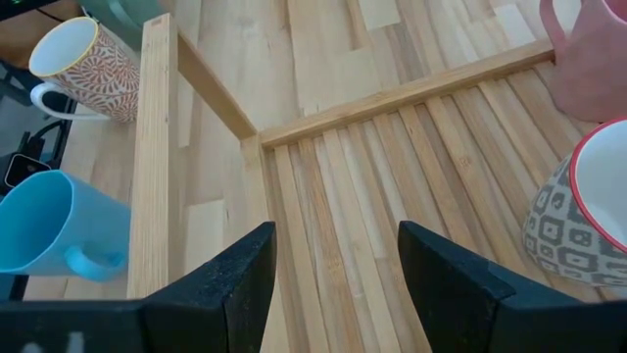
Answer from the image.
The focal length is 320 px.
If a horizontal line sweeps up the photo from its bottom edge, which would it touch first, the grey-patterned mug located at (575,224) or the patterned mug located at (83,67)? Return JSON.
=> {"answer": "the grey-patterned mug"}
Measuring horizontal pixel position from the image's left edge, is the patterned mug located at (83,67) farther from that edge than the pink mug located at (589,82)? Return JSON.
=> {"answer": "no"}
Treated as a south-up map, would the pink mug located at (589,82) lie to the north of the grey-patterned mug located at (575,224)? Return JSON.
=> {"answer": "no"}
To separate the grey-patterned mug located at (575,224) from the gripper, is it good advice to move the grey-patterned mug located at (575,224) toward the camera image's right? Return JSON.
=> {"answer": "yes"}
Which wording, closer to or farther from, turns 'the patterned mug located at (83,67) is ___ the lens than the grey-patterned mug located at (575,224)' into a correct statement? Return JSON.
=> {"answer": "farther from"}
Moving the grey-patterned mug located at (575,224) which way, right or left, would make it more off-centre in the picture? Return JSON.
=> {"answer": "right"}
